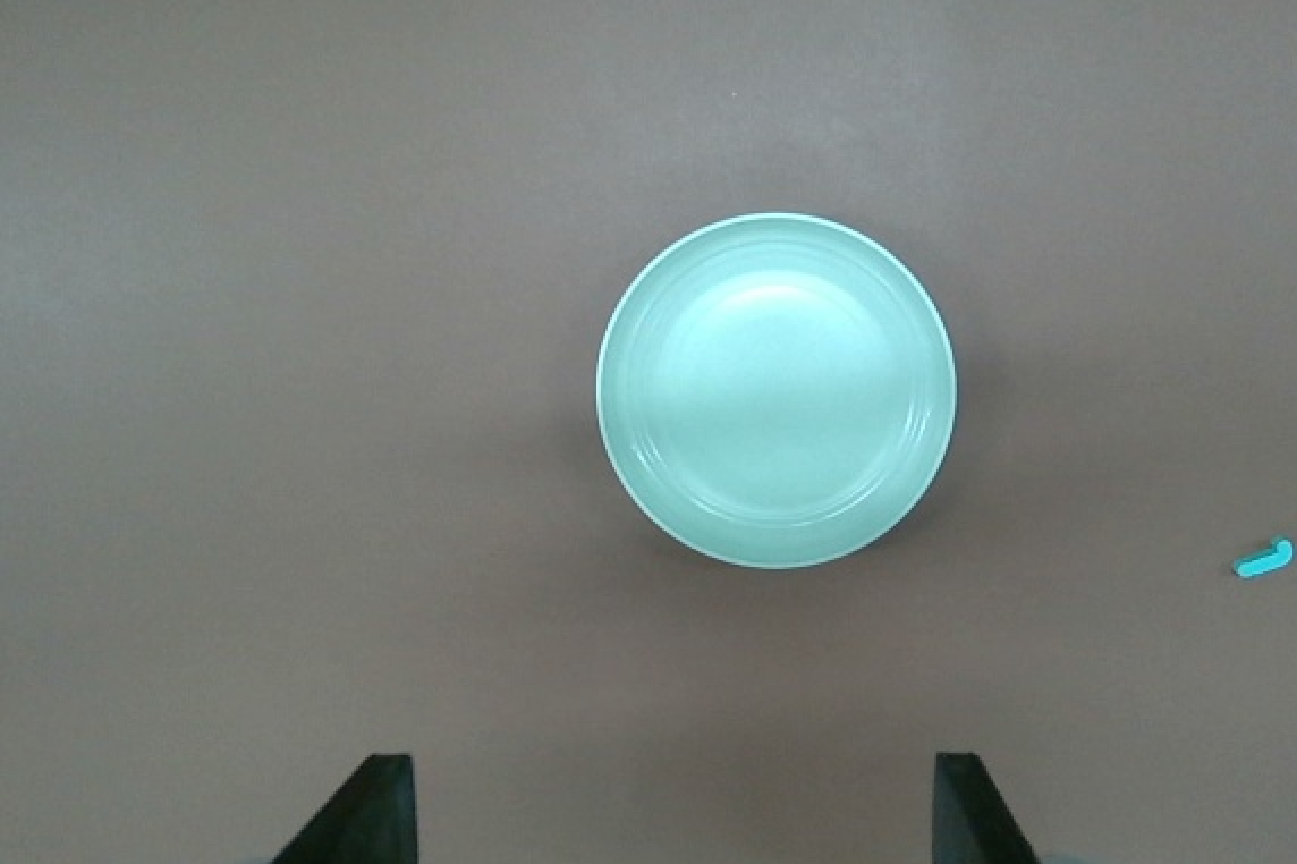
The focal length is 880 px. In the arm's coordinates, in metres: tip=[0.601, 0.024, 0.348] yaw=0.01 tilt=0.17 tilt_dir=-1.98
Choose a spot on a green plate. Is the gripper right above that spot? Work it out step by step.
Green plate: pixel (778, 393)
Where the gripper would land: (756, 404)
Error right in the image ≈ 0.013 m
Error up in the image ≈ 0.006 m
Image right, in the arm's axes = (cos(yaw), sin(yaw)) = (cos(0.01), sin(0.01)) = (1.000, 0.010)
Image up, in the arm's axes = (-sin(yaw), cos(yaw)) = (-0.010, 1.000)
Move = error right × image right + error up × image up = 0.013 × (1.000, 0.010) + 0.006 × (-0.010, 1.000) = (0.013, 0.006) m
Goal = tip + move = (0.601, 0.024) + (0.013, 0.006) = (0.614, 0.030) m
Distance to move = √(0.013² + 0.006²) = 0.014 m
Lined up (within 0.02 m)? 0.014 < 0.02, so yes
